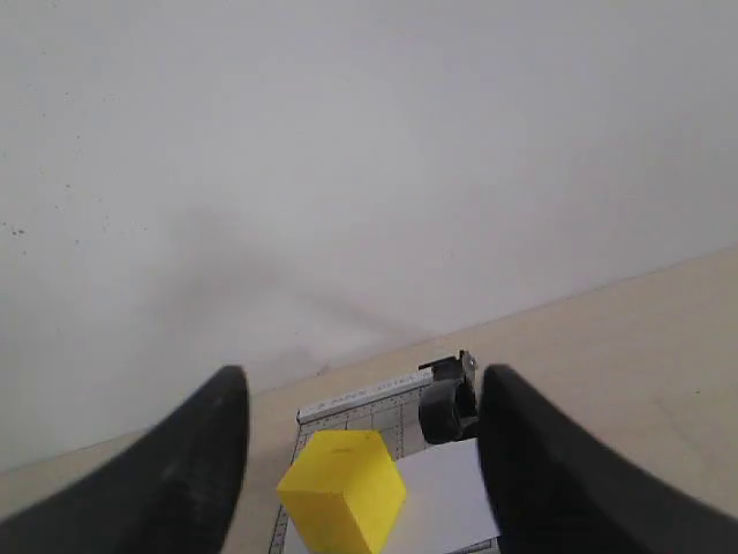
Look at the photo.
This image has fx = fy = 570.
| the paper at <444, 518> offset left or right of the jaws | 0.06m to the right |
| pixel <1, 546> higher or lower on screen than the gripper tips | Lower |
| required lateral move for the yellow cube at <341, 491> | Left |
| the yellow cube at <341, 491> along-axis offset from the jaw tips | 0.20m |
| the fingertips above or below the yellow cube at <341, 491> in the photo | Above |
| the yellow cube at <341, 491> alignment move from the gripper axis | 0.01m to the left / 0.21m down |
